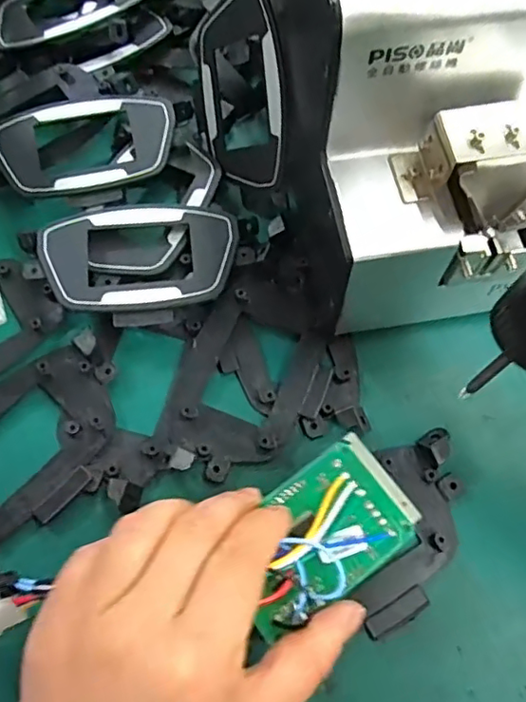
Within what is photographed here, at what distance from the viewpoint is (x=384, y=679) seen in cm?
24.8

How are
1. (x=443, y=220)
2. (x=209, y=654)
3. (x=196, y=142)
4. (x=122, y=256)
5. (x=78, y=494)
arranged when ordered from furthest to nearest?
(x=196, y=142) → (x=122, y=256) → (x=78, y=494) → (x=443, y=220) → (x=209, y=654)

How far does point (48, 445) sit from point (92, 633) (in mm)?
115

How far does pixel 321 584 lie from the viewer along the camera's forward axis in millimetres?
236

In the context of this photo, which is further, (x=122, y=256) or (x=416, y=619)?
(x=122, y=256)

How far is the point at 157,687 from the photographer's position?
17.4 centimetres

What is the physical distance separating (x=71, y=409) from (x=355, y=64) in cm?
20.0

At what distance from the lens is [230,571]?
202 millimetres

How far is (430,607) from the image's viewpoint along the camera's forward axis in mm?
258

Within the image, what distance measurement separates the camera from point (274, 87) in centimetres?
30.1

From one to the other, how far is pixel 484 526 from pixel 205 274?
0.184 m

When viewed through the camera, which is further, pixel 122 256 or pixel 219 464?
pixel 122 256

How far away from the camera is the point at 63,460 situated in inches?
11.04

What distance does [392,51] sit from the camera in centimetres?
21.1

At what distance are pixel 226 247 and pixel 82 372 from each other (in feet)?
0.325

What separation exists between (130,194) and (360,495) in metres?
0.214

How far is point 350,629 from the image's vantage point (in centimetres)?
22.4

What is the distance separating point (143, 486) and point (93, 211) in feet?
0.495

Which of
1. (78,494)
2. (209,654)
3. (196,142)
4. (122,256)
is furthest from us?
(196,142)

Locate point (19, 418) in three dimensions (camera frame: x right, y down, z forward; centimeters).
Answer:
(-12.1, 3.3, 28.9)

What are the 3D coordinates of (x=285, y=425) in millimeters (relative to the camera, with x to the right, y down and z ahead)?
(11, 36, 286)

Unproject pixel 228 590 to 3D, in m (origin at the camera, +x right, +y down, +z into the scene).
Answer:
(-0.012, 0.080, 0.197)
